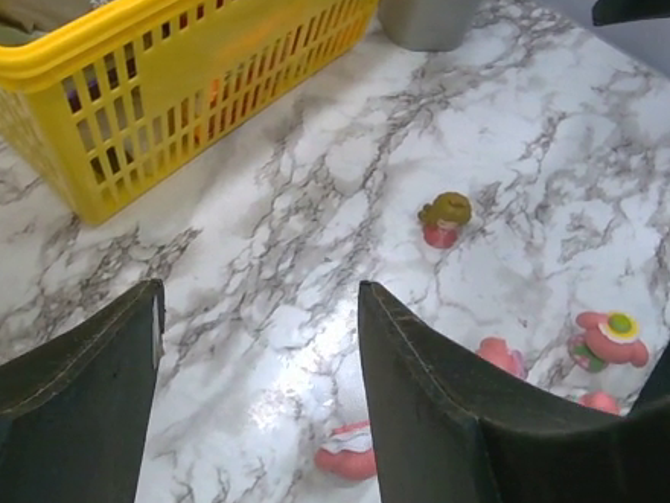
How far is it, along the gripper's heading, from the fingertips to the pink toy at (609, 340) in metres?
0.147
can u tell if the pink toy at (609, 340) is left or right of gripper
right
